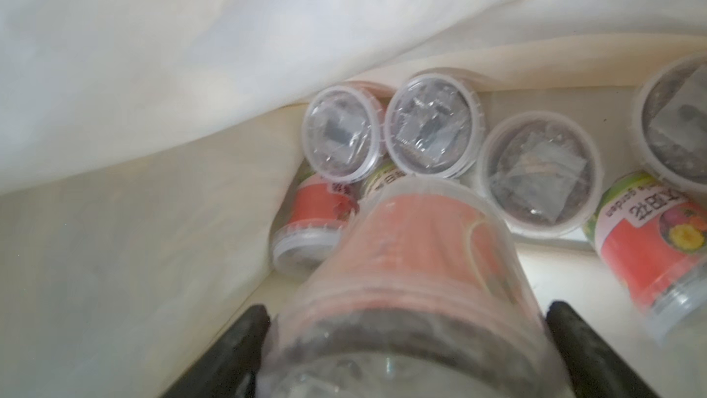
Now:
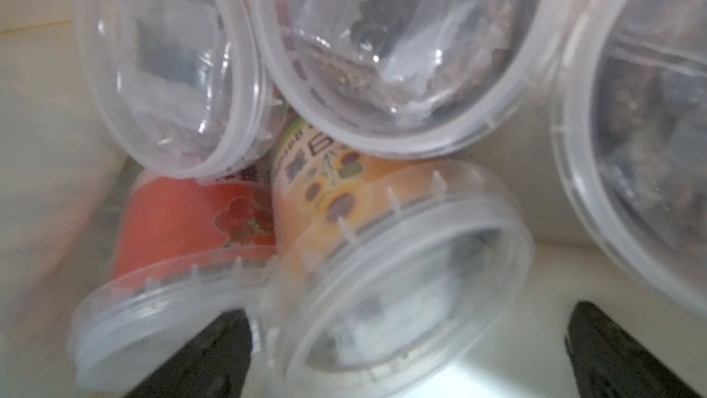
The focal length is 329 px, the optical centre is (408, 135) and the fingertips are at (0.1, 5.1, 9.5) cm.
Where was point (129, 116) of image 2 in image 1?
[313, 153]
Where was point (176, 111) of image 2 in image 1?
[335, 154]
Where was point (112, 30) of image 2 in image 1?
[316, 121]
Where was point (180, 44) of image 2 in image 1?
[344, 129]
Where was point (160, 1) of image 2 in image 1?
[339, 112]
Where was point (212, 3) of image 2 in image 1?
[365, 117]
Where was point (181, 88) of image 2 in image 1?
[340, 145]
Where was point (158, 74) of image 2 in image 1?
[331, 138]
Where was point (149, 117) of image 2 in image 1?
[323, 154]
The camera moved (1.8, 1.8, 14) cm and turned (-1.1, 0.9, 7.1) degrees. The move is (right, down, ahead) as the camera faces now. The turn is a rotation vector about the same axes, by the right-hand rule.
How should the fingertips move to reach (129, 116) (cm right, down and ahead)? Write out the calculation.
In image 1: (313, 153)
Lens distortion: small
Without the rotation = (313, 153) rotated by (1.1, -0.9, -7.1) degrees = (310, 159)
Parallax in x = 310 - 129 = 181 px
Pixels from centre = 310 - 408 = -98 px
Depth = (focal length * move right - pixels from centre * move ahead) / parallax = (329 * 1.8 - (-98) * 14) / 181 = (592.2 - (-1372)) / 181 = 1964.2 / 181 = 10.9 cm
Right of the camera = (x - centre x) * depth / focal length = (129 - 408) * 10.9 / 329 = -9.2 cm
Down from the camera = (y - centre y) * depth / focal length = (116 - 135) * 10.9 / 329 = -0.6 cm
From the fingertips = (right, down, depth) - fingertips = (-9.2, -0.6, 10.9) - (0.1, 5.1, 9.5) = (-9.3, -5.7, 1.4) cm
If I closed now, would that point be between the fingertips? no
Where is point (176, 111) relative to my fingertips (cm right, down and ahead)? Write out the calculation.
In image 1: (335, 154)
Lens distortion: small
Without the rotation = (335, 154) rotated by (1.1, -0.9, -7.1) degrees = (332, 157)
Parallax in x = 332 - 176 = 156 px
Pixels from centre = 332 - 408 = -76 px
Depth = (focal length * move right - pixels from centre * move ahead) / parallax = (329 * 1.8 - (-76) * 14) / 156 = (592.2 - (-1064)) / 156 = 1656.2 / 156 = 10.6 cm
Right of the camera = (x - centre x) * depth / focal length = (176 - 408) * 10.6 / 329 = -7.5 cm
Down from the camera = (y - centre y) * depth / focal length = (111 - 135) * 10.6 / 329 = -0.8 cm
From the fingertips = (right, down, depth) - fingertips = (-7.5, -0.8, 10.6) - (0.1, 5.1, 9.5) = (-7.6, -5.9, 1.1) cm
If I closed now, would that point be between the fingertips? no
